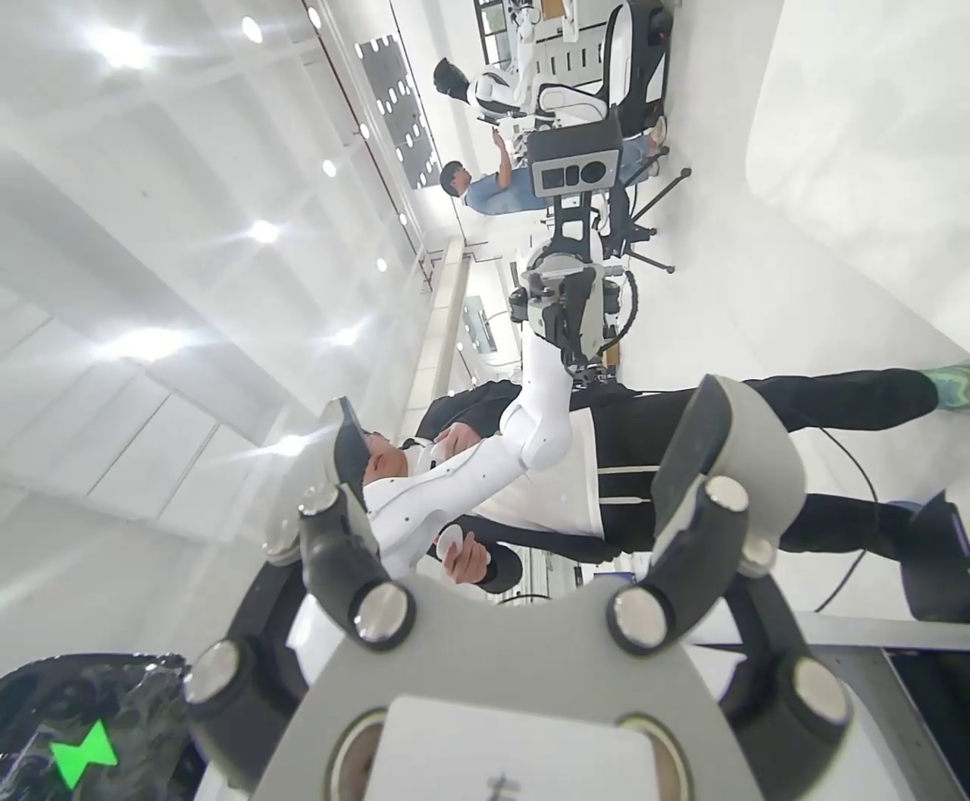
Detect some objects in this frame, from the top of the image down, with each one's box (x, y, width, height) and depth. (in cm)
- white humanoid robot: [434, 0, 239, 138]; 196.5 cm
- gray electronics box: [527, 110, 95, 88]; 23.1 cm

